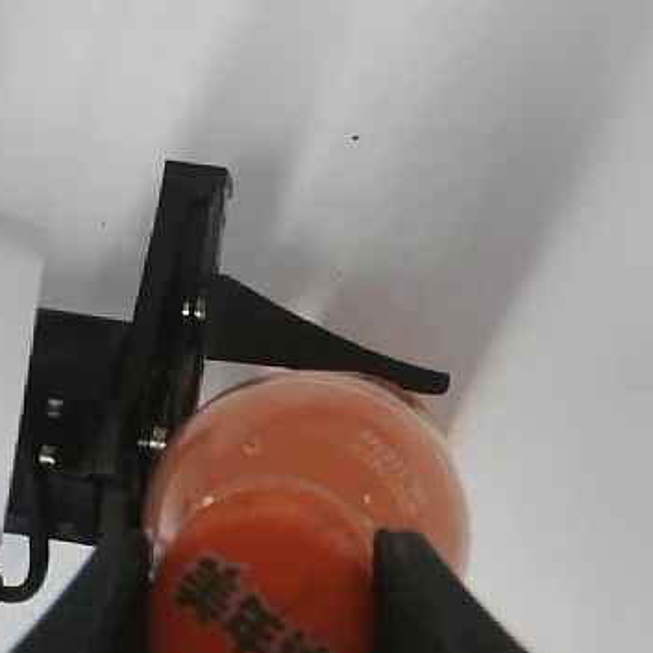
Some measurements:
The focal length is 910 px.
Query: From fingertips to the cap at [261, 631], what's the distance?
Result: 0.5 inches.
